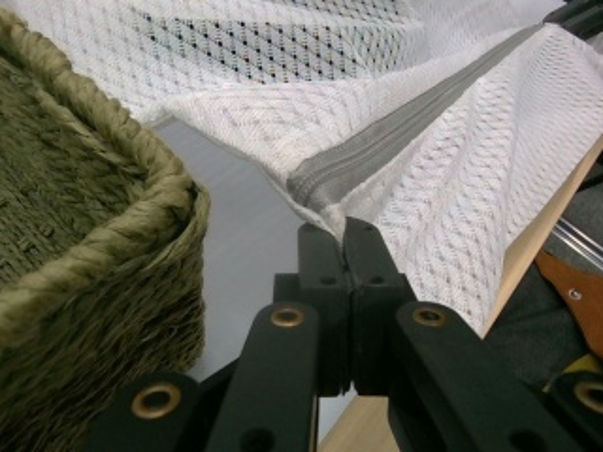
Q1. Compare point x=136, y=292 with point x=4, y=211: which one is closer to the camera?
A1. point x=136, y=292

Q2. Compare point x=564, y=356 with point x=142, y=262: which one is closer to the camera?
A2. point x=142, y=262

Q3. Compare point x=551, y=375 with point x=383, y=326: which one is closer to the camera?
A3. point x=383, y=326

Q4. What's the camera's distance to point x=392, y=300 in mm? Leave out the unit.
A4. 82

